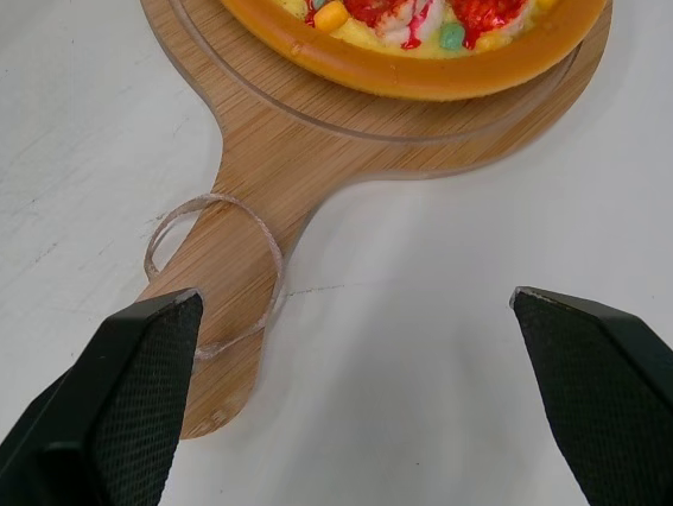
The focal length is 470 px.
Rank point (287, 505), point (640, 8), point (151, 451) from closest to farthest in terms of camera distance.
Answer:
1. point (151, 451)
2. point (287, 505)
3. point (640, 8)

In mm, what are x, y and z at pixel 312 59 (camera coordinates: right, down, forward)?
(-8, -59, 145)

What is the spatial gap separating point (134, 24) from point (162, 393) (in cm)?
14.6

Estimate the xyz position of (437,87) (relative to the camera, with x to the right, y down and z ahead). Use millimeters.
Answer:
(32, -53, 151)

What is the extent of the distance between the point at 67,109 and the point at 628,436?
0.177m

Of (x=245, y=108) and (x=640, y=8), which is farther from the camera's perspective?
(x=640, y=8)

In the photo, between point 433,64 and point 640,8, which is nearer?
point 433,64

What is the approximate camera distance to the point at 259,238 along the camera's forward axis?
0.146 meters

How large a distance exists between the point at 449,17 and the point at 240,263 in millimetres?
107

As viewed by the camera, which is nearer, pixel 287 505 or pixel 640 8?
pixel 287 505

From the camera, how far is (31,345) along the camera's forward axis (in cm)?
13.7

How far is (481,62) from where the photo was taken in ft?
0.512

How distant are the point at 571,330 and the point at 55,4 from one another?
193 millimetres

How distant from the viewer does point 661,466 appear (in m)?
0.062

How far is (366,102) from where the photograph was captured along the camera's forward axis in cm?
16.4

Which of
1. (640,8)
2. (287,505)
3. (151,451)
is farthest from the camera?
(640,8)

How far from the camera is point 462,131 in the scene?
0.168 m

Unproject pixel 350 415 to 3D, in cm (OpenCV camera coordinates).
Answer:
(0.4, 5.1, 14.7)

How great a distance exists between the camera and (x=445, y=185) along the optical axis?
0.172 m

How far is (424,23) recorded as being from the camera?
5.99 inches

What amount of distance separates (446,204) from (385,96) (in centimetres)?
4.4

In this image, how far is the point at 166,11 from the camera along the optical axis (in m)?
0.161

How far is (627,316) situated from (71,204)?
15.3 centimetres
